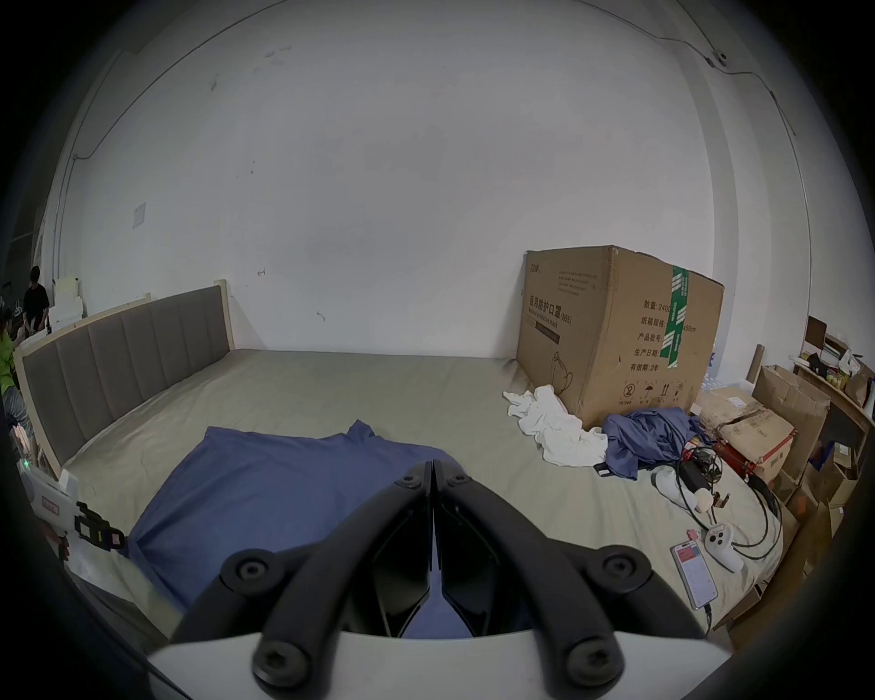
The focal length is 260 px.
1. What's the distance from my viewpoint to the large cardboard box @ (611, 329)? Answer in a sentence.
The depth of the large cardboard box @ (611, 329) is 20.6 inches.
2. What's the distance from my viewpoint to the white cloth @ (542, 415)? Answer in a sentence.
The estimated depth of the white cloth @ (542, 415) from the camera is 25.7 inches.
